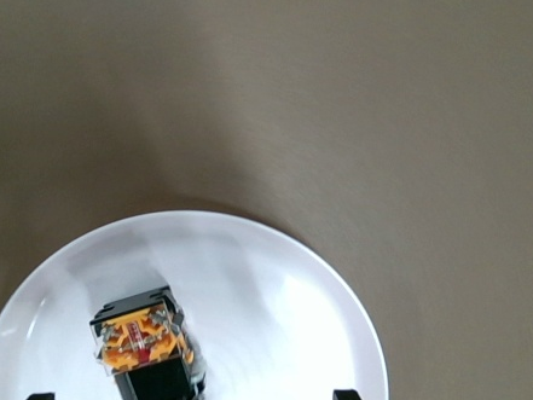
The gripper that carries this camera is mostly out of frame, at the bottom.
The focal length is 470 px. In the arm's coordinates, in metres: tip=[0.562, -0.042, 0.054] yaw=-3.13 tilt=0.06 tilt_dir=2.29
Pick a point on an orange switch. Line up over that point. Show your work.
Orange switch: at (149, 366)
Spot straight below the gripper: (195, 341)
Offset right in the image ≈ -0.020 m
Offset up in the image ≈ -0.002 m
Image right, in the arm's axes = (cos(yaw), sin(yaw)) = (cos(-3.13), sin(-3.13)) = (-1.000, -0.012)
Image up, in the arm's axes = (-sin(yaw), cos(yaw)) = (0.012, -1.000)
Move = offset right × image right + offset up × image up = -0.020 × (-1.000, -0.012) + (-0.002) × (0.012, -1.000) = (0.020, 0.002) m
New position = tip + move = (0.562, -0.042) + (0.020, 0.002) = (0.582, -0.040) m
Distance to move = √(0.020² + 0.002²) = 0.02010 m
Lined up already (within 0.02 m)? 0.02010 ≥ 0.02, so no
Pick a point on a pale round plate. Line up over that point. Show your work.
Pale round plate: at (295, 300)
Spot straight below the gripper: (195, 341)
Offset right in the image ≈ 0.046 m
Offset up in the image ≈ 0.017 m
Image right, in the arm's axes = (cos(yaw), sin(yaw)) = (cos(-3.13), sin(-3.13)) = (-1.000, -0.012)
Image up, in the arm's axes = (-sin(yaw), cos(yaw)) = (0.012, -1.000)
Move = offset right × image right + offset up × image up = 0.046 × (-1.000, -0.012) + 0.017 × (0.012, -1.000) = (-0.046, -0.018) m
New position = tip + move = (0.562, -0.042) + (-0.046, -0.018) = (0.516, -0.060) m
Distance to move = √((-0.046)² + (-0.018)²) = 0.049 m
Lined up already (within 0.02 m)? 0.049 ≥ 0.02, so no
